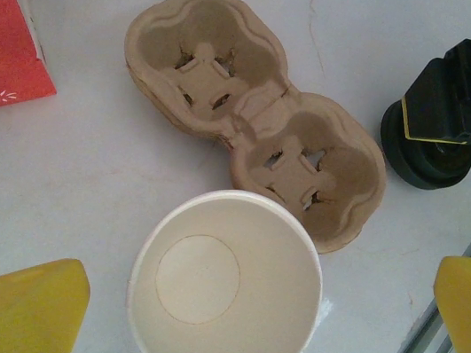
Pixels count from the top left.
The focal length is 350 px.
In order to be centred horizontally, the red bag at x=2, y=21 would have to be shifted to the right.
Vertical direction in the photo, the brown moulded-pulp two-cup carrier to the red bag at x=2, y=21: up.
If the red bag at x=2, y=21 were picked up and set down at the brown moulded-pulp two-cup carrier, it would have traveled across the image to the right.
